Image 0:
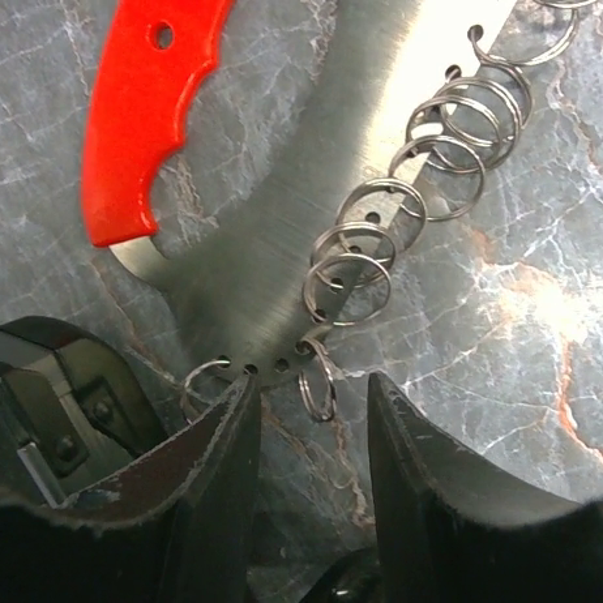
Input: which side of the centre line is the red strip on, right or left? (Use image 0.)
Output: left
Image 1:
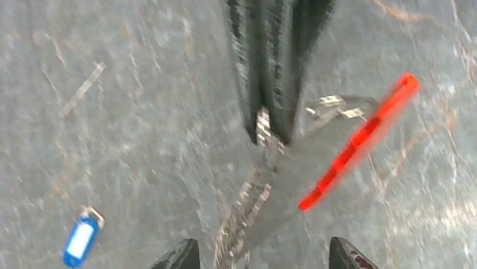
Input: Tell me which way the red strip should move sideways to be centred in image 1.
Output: left
